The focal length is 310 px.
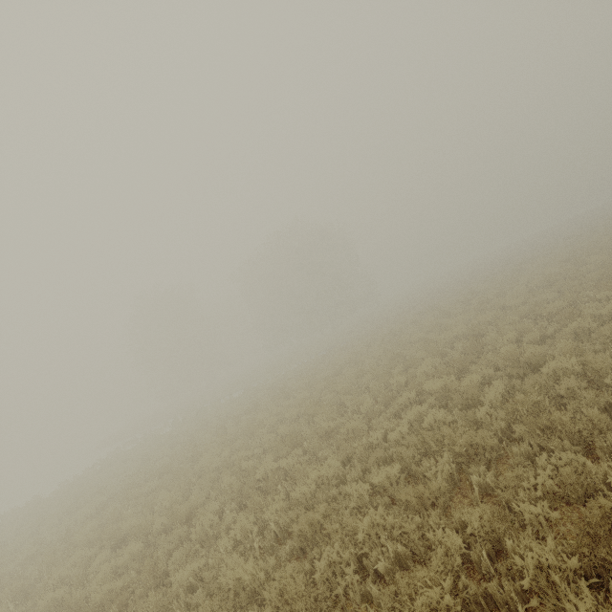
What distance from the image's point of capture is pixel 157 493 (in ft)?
36.6

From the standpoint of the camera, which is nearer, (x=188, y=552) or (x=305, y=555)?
(x=305, y=555)

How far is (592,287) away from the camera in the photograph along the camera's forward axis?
11070mm

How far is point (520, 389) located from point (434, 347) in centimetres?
517

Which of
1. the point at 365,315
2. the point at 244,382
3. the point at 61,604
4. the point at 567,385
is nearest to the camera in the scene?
the point at 567,385

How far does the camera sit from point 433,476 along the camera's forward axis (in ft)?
16.8

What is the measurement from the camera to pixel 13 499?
108 ft

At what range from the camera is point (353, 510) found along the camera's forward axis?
5477 mm

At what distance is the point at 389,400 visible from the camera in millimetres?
9781

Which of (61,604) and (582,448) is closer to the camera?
(582,448)

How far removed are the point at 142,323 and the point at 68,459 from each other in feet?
82.8

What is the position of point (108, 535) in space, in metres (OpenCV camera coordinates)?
(-5.79, 6.72, 8.98)

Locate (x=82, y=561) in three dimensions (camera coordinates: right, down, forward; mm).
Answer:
(-5900, 6759, 8086)

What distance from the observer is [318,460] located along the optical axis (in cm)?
859

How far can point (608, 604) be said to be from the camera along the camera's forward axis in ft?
9.64

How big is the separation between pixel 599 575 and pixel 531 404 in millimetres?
3229

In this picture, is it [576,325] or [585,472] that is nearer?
[585,472]

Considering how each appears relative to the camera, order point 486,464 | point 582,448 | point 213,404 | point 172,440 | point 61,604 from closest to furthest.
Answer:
point 582,448 → point 486,464 → point 61,604 → point 172,440 → point 213,404

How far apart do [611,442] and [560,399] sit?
2069 millimetres

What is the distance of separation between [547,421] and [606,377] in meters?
2.01
